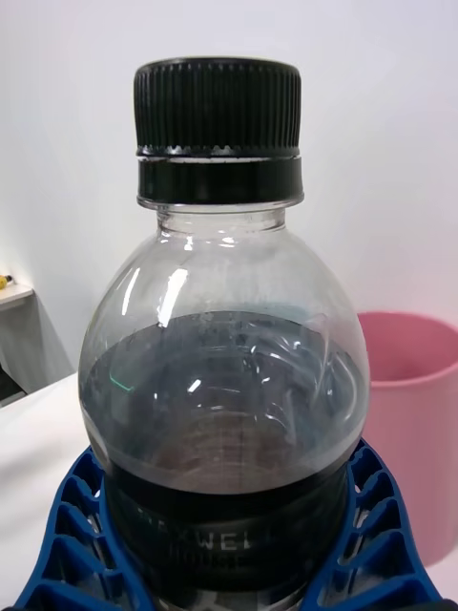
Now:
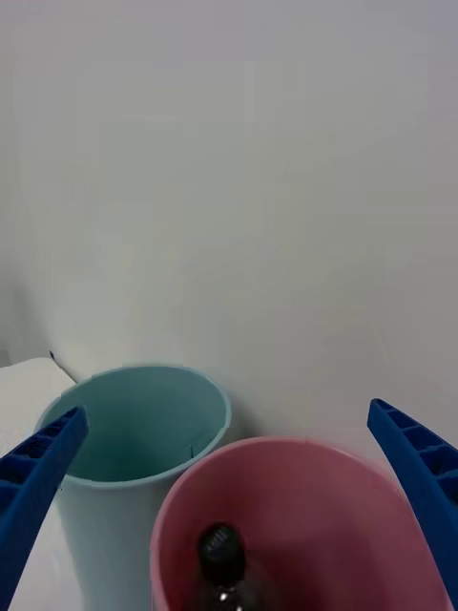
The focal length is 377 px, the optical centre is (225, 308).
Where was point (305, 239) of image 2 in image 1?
[345, 181]
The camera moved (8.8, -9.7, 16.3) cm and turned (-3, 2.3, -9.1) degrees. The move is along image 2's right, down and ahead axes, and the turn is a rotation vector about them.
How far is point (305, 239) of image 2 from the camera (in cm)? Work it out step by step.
Same point in image 1: (345, 181)
Lens distortion: small
Without the rotation = (345, 181) rotated by (3, -2.3, 9.1) degrees = (351, 180)
Parallax in y = 180 - 239 = -59 px
Pixels from centre = 180 - 308 = -128 px
Depth = (focal length · move down - pixels from centre · move ahead) / parallax = (377 · (-9.7) - (-128) · 16.3) / (-59) = (-3656.9 - (-2086.4)) / (-59) = -1570.5 / (-59) = 26.6 cm
